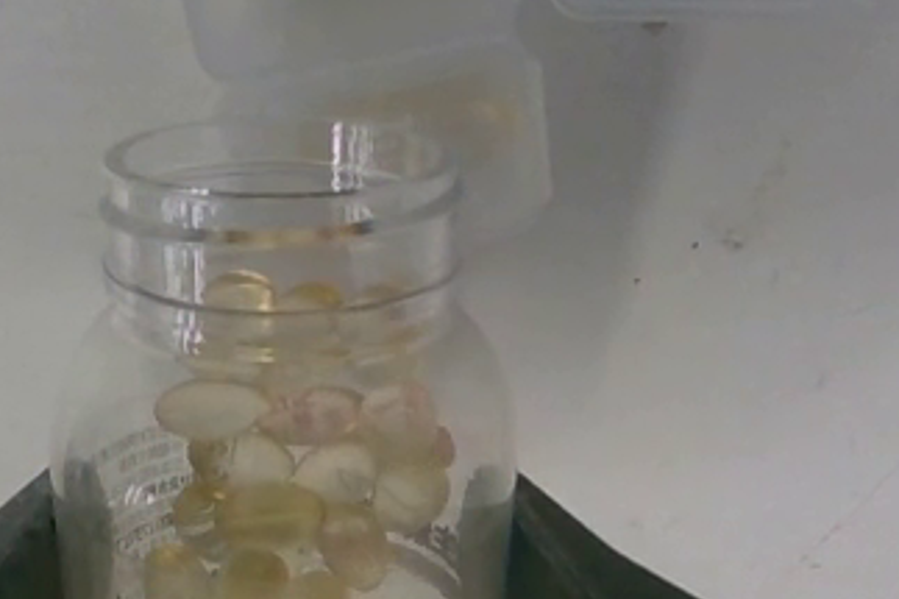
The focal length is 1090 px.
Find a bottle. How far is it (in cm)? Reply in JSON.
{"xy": [285, 475], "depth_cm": 10.6}
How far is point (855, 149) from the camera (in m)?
0.162
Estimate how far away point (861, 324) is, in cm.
18.4
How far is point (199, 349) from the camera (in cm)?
10.7
